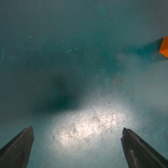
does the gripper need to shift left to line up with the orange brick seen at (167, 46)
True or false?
False
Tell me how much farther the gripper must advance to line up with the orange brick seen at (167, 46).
0.113 metres
